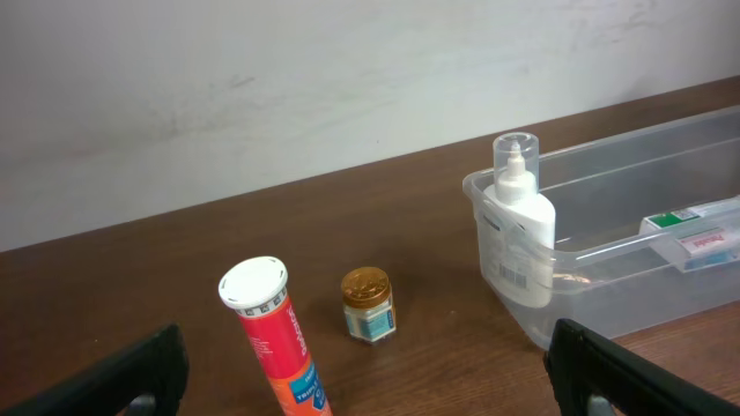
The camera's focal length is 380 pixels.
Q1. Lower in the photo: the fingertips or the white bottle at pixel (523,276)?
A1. the fingertips

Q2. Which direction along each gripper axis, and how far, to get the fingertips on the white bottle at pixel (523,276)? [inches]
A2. right by 4in; down by 4in; forward by 6in

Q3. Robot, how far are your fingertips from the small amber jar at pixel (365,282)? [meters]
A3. 0.20m

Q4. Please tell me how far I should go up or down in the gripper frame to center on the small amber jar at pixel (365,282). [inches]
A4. down by 4in

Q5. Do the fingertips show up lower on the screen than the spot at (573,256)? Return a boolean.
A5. true

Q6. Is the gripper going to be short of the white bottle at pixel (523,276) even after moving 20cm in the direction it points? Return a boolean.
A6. false

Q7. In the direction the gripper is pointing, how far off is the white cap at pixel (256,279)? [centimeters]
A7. 7cm

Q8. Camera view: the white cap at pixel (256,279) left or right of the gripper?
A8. left

